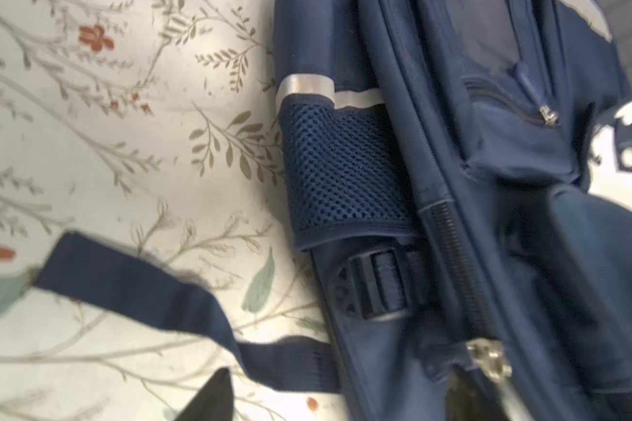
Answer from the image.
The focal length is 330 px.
Measuring horizontal pixel position from the image's left edge, is the zip slider seen at (x=487, y=358) nearer to that edge than the loose strap seen at (x=154, y=296)?
A) no
B) yes
Answer: A)
Is a small rightward camera yaw a good way to centre the loose strap seen at (x=154, y=296)?
A) yes
B) no
Answer: B)
